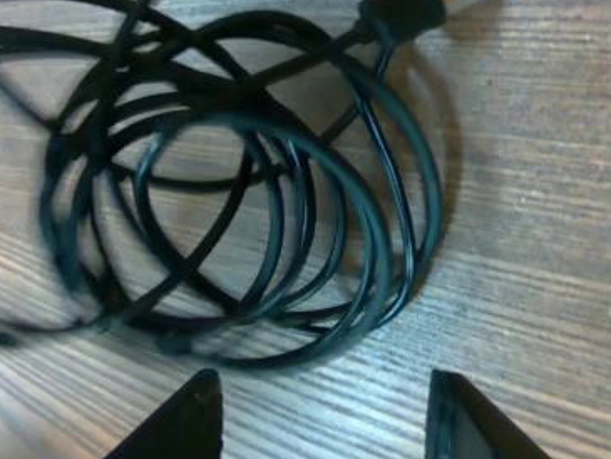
[request] In this image, how far are the gripper's fingertips from the thin connector at [414, 5]? Report lengths in mm. Digits only.
[reply] 91
